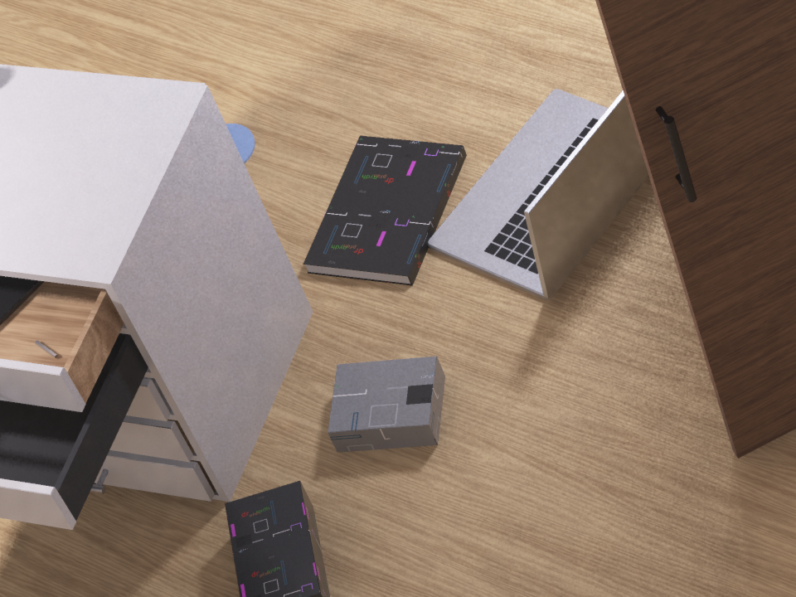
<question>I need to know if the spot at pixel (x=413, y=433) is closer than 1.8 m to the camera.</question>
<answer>No</answer>
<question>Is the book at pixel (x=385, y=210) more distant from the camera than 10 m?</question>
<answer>No</answer>
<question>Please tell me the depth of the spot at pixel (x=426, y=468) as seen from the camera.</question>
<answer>Around 3.78 m.</answer>
